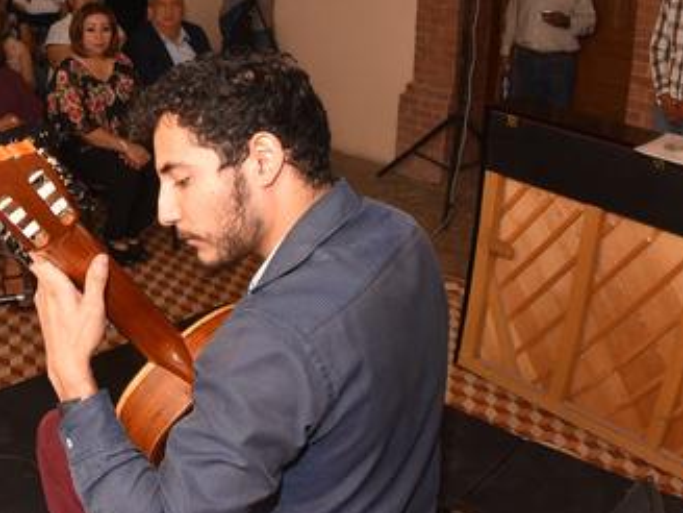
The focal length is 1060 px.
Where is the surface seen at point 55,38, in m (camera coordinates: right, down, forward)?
(-1.68, -1.28, 6.04)

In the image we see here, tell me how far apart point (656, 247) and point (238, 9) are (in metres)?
4.30

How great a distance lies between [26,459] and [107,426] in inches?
61.7

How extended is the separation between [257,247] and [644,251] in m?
2.03

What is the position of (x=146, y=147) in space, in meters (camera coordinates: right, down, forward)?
(-0.91, -0.51, 4.87)

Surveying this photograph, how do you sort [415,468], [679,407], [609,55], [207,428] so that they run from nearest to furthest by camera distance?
[207,428] < [415,468] < [679,407] < [609,55]

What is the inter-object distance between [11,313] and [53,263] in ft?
9.43

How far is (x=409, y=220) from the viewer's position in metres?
1.82

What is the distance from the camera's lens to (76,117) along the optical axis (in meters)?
4.82

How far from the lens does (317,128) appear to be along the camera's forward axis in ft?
5.71

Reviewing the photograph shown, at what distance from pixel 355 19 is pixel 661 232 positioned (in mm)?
3802

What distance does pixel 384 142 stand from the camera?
22.5 feet

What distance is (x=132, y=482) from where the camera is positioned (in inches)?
61.0

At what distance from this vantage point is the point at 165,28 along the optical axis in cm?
558

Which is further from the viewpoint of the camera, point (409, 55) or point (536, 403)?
point (409, 55)

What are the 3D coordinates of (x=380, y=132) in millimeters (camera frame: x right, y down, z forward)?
(241, -797, 6881)

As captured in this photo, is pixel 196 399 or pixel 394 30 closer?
pixel 196 399

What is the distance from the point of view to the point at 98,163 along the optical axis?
4851 millimetres

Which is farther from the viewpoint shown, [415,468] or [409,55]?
[409,55]

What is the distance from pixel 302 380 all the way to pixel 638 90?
4.58m

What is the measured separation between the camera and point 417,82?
6.55 metres

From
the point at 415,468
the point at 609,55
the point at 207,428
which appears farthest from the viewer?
the point at 609,55

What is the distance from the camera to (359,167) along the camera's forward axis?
684 centimetres
